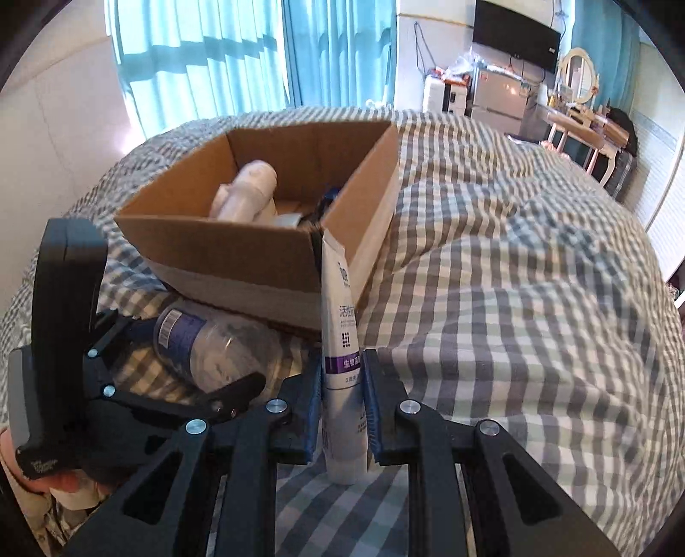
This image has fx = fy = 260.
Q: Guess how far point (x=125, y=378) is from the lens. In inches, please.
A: Approx. 6.1in.
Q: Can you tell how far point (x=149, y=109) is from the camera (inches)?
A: Approx. 28.0in.
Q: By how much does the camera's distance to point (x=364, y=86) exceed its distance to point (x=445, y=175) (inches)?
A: Approx. 55.8in.
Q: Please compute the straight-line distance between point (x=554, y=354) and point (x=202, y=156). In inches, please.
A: Approx. 14.6in.
